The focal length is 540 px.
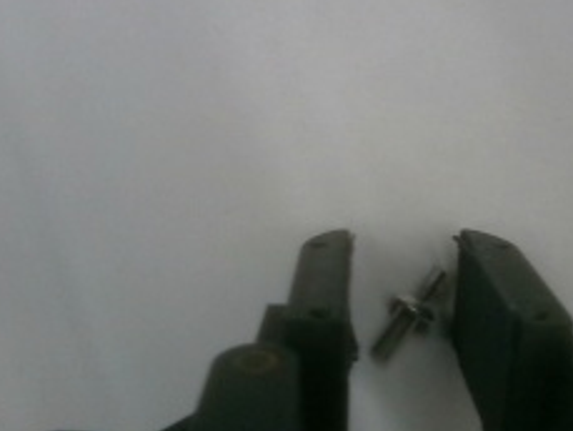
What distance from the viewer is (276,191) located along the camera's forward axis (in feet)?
0.37

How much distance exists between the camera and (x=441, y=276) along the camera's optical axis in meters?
0.11

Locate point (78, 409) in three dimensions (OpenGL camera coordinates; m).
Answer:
(-0.042, -0.040, -0.116)

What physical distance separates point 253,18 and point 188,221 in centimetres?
4.3

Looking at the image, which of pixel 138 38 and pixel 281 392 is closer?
pixel 281 392

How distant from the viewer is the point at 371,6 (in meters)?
0.11

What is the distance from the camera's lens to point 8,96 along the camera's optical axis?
0.12m

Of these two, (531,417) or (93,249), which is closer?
(531,417)

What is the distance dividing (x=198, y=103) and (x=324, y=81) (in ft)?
0.09

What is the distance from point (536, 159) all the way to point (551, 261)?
0.070 feet

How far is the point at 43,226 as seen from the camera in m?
0.12

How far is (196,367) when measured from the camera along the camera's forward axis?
0.372ft

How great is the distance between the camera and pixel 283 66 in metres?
0.11

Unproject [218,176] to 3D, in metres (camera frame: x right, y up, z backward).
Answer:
(-0.013, 0.008, -0.114)

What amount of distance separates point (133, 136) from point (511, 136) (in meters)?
0.08

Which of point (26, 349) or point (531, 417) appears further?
point (26, 349)

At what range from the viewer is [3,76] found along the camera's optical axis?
12.0cm

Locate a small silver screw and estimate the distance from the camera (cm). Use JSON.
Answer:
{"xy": [411, 311], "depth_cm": 10.8}
